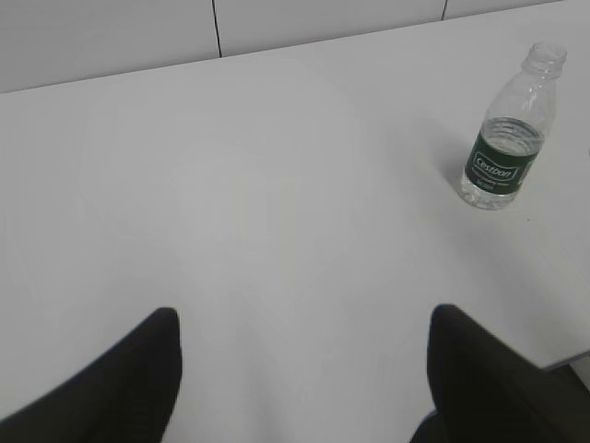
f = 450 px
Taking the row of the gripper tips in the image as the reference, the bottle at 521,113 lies above it.
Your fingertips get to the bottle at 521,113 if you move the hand 0.196 meters to the right, 0.008 meters up and 0.310 meters forward.
